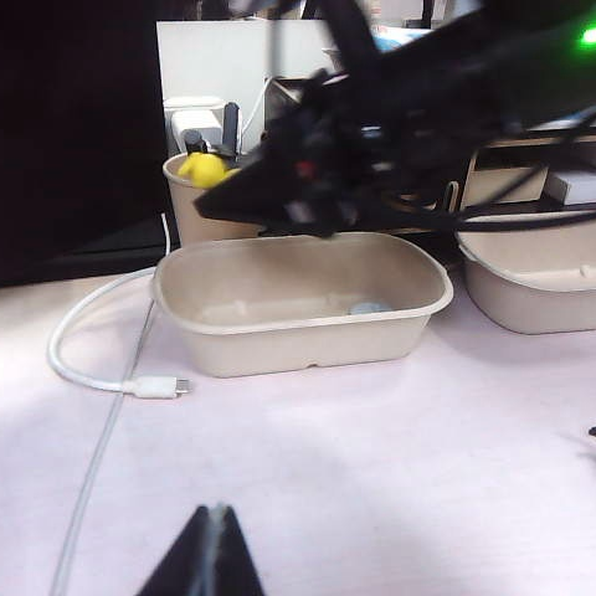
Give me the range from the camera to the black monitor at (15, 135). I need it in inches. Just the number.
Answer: 12.6
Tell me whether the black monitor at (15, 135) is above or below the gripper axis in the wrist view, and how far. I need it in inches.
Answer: up 0.2
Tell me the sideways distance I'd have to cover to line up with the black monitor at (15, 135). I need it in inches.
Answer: left 5.5
